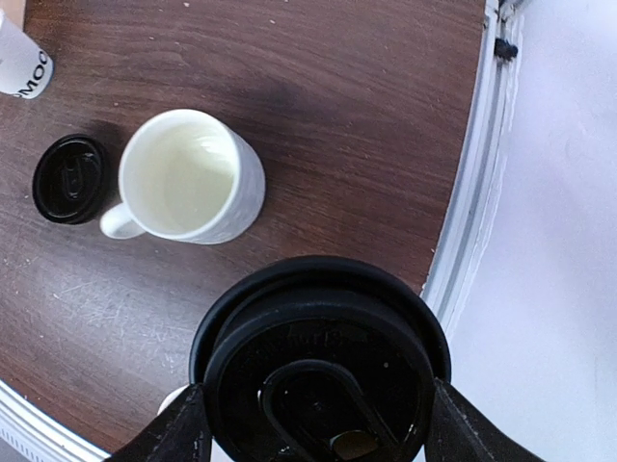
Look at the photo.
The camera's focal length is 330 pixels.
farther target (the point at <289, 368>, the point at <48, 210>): The point at <48, 210>.
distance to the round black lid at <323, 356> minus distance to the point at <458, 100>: -20.5 cm.
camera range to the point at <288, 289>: 9.5 cm.
